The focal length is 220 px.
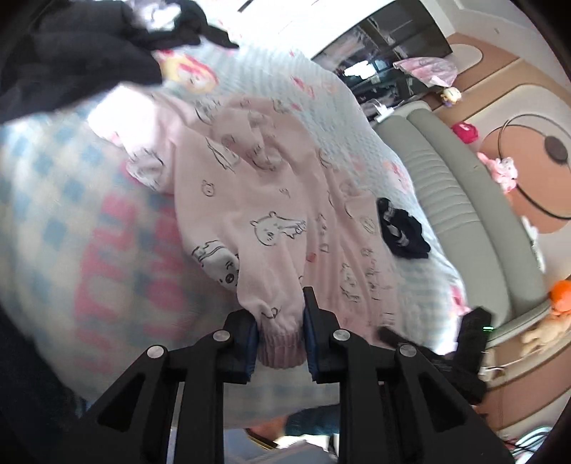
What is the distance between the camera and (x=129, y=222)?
106 millimetres

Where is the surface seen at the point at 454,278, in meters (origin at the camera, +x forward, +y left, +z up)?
(0.535, -0.563, -0.137)

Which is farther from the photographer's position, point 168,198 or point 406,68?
point 406,68

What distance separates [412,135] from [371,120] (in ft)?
1.230

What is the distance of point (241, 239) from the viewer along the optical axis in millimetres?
116

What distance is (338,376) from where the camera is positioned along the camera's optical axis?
6.4 centimetres

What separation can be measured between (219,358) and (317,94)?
37.05 inches

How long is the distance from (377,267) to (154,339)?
296 mm

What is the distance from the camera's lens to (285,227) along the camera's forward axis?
0.143 meters

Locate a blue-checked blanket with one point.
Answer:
[71, 199]

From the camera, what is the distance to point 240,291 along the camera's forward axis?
0.098 meters

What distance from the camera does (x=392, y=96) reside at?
1.747 meters

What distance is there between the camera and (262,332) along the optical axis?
0.308 ft

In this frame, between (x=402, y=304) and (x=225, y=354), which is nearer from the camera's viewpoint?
(x=225, y=354)

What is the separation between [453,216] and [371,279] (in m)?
0.802

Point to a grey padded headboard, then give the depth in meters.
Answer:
[464, 199], 0.755 meters

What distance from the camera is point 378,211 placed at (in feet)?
1.465

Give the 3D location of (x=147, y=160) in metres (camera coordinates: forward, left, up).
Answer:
(0.119, 0.087, 0.050)

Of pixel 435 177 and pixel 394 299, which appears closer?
pixel 394 299
